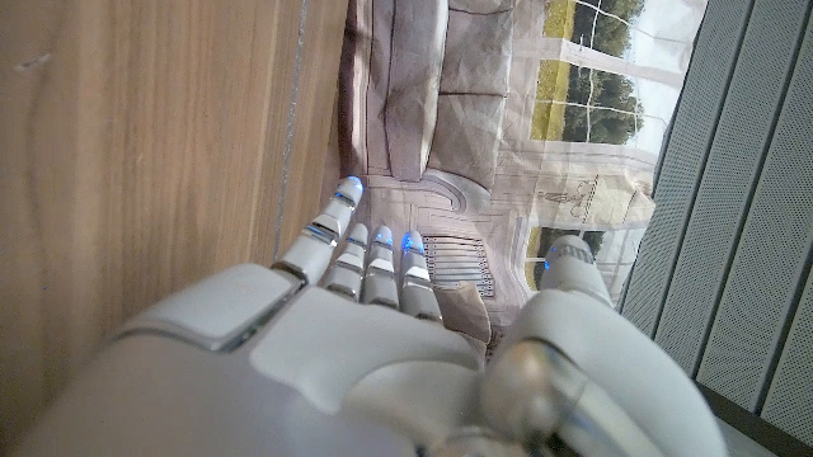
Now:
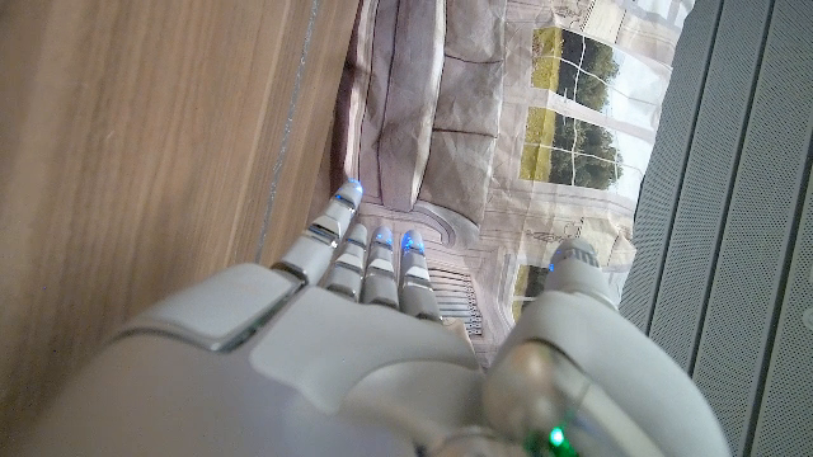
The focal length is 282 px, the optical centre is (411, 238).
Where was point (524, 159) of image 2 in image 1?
[535, 118]
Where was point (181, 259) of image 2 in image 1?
[210, 250]
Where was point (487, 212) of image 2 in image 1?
[497, 176]
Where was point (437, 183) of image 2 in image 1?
[446, 149]
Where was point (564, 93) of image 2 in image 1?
[580, 40]
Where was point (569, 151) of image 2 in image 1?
[584, 106]
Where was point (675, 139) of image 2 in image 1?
[711, 76]
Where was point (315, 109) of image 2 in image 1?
[318, 87]
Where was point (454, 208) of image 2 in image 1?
[463, 174]
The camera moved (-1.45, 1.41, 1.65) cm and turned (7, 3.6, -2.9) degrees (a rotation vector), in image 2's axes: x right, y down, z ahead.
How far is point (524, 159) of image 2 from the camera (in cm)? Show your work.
Same point in image 1: (535, 118)
Lens distortion: small, but non-square pixels can throw off triangulation
Depth ≈ 64.5 cm
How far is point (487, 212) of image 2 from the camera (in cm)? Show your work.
Same point in image 1: (497, 176)
Lens distortion: small
Corrected for the turn = (497, 176) rotated by (-7, -3.6, 2.9) degrees = (479, 216)
Disparity in x = 479 − 487 = -8 px, too small to triangulate
Depth ≈ 67.3 cm
